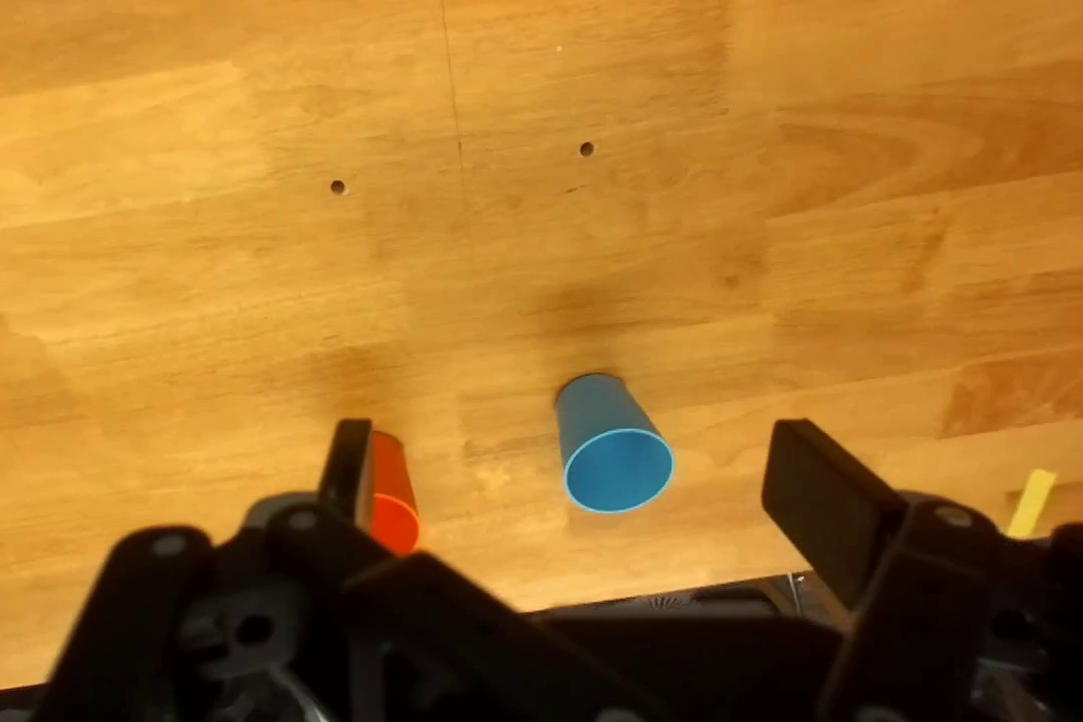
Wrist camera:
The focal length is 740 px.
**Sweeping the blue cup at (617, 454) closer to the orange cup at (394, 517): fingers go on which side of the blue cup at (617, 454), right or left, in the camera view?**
Right.

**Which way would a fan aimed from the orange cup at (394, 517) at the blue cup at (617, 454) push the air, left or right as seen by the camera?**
Right.

